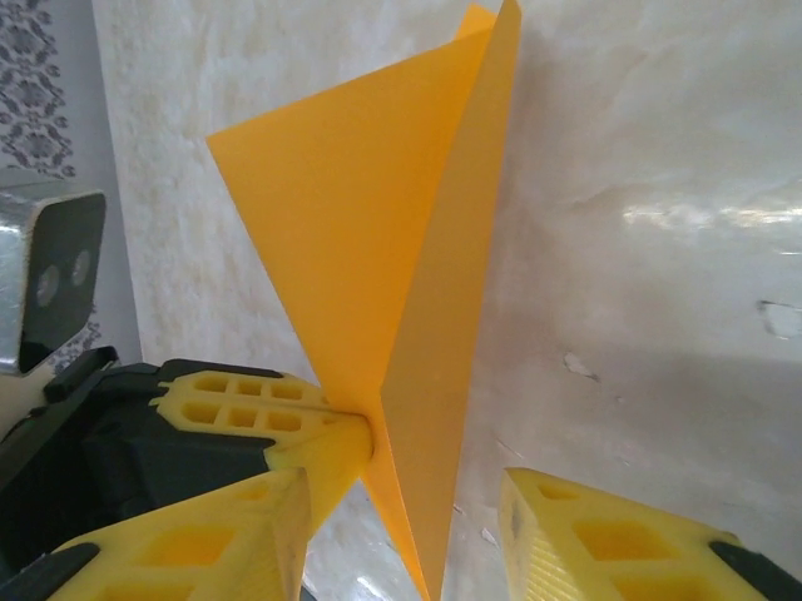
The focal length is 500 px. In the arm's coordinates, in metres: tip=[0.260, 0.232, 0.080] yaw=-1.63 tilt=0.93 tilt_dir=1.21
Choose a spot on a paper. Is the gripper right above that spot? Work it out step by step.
Paper: pixel (364, 184)
Spot straight below the gripper: (603, 400)
Gap right in the picture: about -0.038 m
Gap up in the picture: about 0.058 m
Picture right, in the arm's axes = (cos(yaw), sin(yaw)) = (cos(-1.63), sin(-1.63)) = (-0.059, -0.998)
Picture up, in the arm's axes = (-sin(yaw), cos(yaw)) = (0.998, -0.059)
Move = gap right * picture right + gap up * picture up = -0.038 * (-0.059, -0.998) + 0.058 * (0.998, -0.059) = (0.060, 0.035) m
Goal = tip + move = (0.260, 0.232) + (0.060, 0.035) = (0.320, 0.267) m
Distance to move = sqrt(0.060^2 + 0.035^2) = 0.069 m
Lined up (within 0.02 m)? 0.069 >= 0.02, so no
